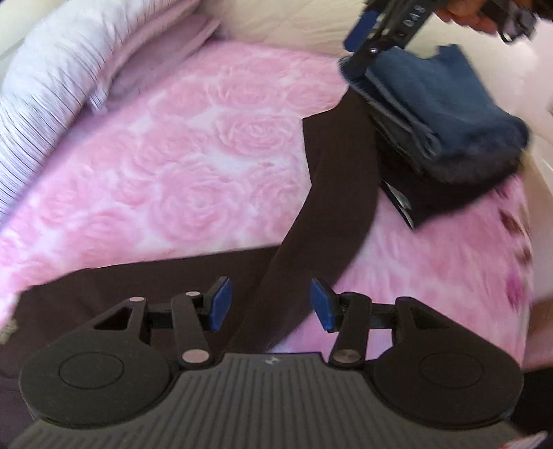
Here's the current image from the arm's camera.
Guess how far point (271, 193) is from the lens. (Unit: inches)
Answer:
Looks like 11.6 in.
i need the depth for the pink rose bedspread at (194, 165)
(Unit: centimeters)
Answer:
The depth is 32.0 cm.
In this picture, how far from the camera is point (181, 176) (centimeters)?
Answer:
It's about 31.1 cm away.
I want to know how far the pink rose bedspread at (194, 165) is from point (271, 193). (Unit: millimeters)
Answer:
113 mm or so.
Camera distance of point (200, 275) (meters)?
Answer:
Point (200, 275) sits about 0.238 m away.
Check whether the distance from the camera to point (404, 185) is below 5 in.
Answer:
no
